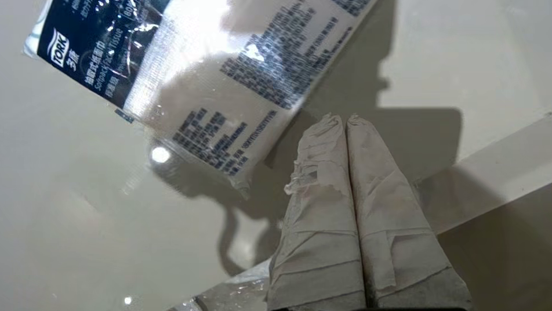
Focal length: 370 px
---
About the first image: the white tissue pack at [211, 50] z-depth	13.7 centimeters
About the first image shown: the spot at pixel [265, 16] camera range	13.0 centimeters
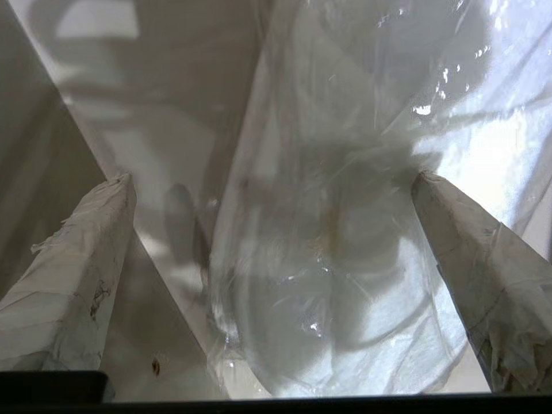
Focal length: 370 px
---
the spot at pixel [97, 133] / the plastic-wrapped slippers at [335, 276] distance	11.0 centimeters
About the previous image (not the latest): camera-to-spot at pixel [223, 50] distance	13.6 centimeters
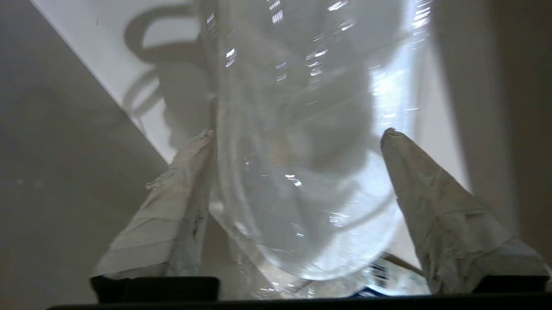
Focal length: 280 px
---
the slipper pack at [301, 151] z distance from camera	17.1 centimeters
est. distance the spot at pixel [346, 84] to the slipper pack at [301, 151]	4.6 centimeters
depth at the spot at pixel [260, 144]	17.1 centimeters
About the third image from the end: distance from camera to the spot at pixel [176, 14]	13.5 centimeters
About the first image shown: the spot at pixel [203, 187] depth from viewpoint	19.5 centimeters
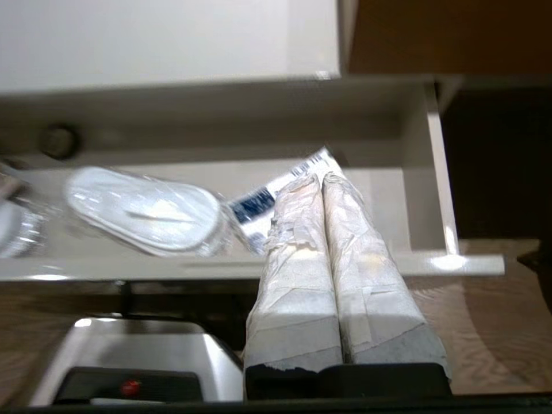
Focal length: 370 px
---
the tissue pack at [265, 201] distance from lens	58.6 centimeters
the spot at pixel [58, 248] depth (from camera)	60.8 centimeters
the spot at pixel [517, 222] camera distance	98.4 centimeters
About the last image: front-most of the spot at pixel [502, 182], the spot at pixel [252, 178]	the spot at pixel [252, 178]
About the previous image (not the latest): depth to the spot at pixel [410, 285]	23.6 centimeters
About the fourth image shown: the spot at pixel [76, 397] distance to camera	68.3 centimeters
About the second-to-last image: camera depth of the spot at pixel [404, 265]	23.8 centimeters
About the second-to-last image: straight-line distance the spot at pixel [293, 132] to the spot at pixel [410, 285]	17.6 centimeters
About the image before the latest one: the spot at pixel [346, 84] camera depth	15.6 centimeters
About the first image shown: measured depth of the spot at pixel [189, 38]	13.7 centimeters
